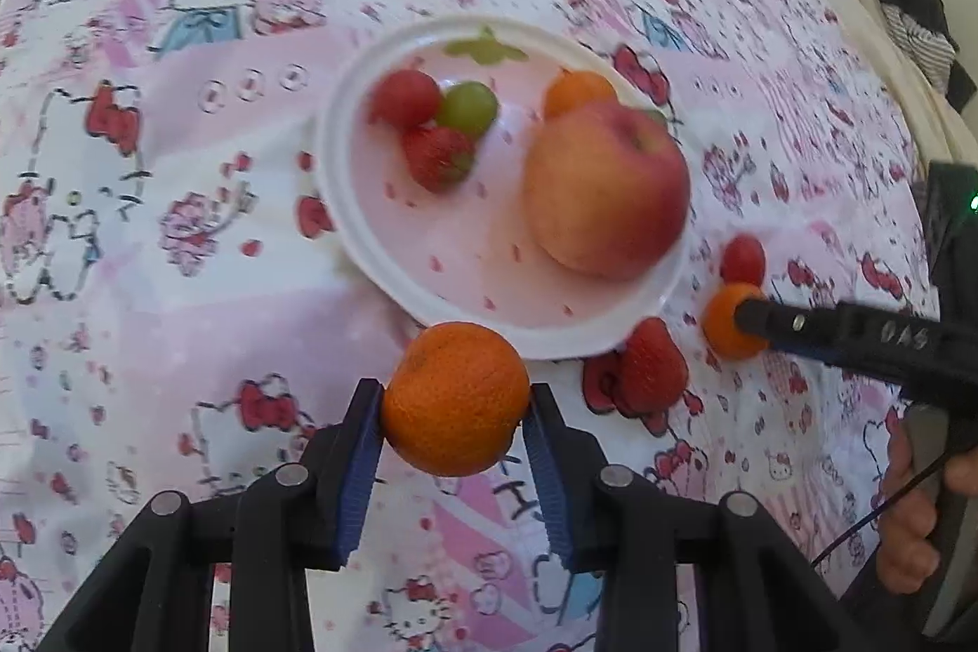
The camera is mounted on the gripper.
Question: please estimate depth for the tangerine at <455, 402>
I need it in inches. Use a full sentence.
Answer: The estimated depth of the tangerine at <455, 402> from the camera is 4 in.

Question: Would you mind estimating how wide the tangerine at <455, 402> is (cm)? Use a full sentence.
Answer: The tangerine at <455, 402> has a width of 3 cm.

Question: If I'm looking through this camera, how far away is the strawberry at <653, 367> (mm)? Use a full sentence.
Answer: In this image, the depth of the strawberry at <653, 367> is roughly 170 mm.

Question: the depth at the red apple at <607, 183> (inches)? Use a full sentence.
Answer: In camera coordinates, the red apple at <607, 183> has a depth of 6 in.

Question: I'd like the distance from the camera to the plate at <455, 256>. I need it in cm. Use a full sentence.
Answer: The distance from the camera to the plate at <455, 256> is 20 cm.

